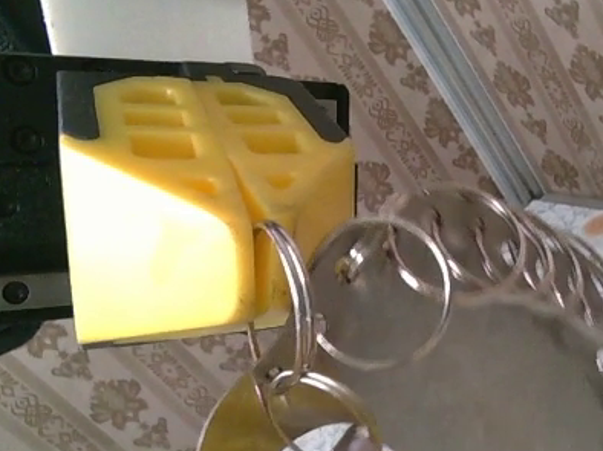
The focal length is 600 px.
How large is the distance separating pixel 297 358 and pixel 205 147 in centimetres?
3.9

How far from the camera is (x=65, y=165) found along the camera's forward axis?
0.098m

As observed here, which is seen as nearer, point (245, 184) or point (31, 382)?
point (245, 184)

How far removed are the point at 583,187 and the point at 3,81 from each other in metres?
0.761

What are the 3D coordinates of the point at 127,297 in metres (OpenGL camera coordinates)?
(-0.027, -0.011, -0.095)

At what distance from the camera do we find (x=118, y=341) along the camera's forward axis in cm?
10.0

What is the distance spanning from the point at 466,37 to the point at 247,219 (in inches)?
29.36

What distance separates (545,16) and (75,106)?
61.4cm

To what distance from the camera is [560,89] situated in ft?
2.189

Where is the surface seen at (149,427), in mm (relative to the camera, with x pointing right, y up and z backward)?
(-191, -256, -764)

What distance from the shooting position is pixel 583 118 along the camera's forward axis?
0.670m

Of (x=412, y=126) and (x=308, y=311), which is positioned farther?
(x=412, y=126)

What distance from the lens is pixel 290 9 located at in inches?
29.47

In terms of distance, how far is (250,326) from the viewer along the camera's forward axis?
90 mm

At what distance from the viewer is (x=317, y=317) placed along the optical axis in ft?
0.302

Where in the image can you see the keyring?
(485, 285)

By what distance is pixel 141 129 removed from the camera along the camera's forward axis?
4.22 inches
